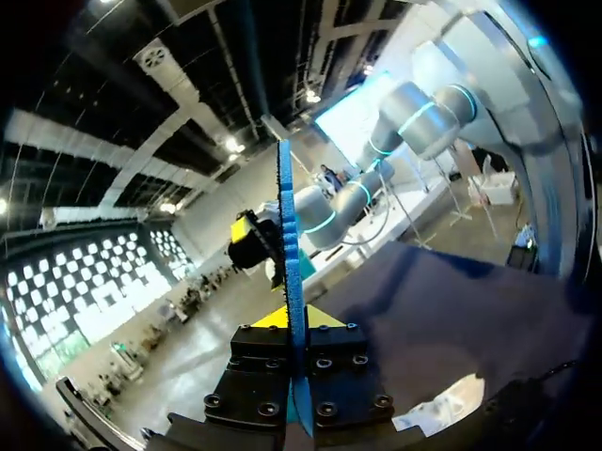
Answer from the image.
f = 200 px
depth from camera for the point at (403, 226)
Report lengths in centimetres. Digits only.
268.9

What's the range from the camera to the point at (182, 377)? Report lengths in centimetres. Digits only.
274.9

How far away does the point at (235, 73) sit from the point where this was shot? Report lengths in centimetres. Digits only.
430.8

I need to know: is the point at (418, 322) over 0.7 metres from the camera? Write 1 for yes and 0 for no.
0

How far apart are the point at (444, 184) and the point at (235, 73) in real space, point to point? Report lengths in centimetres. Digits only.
604.0

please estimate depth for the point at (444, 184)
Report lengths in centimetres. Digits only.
264.5

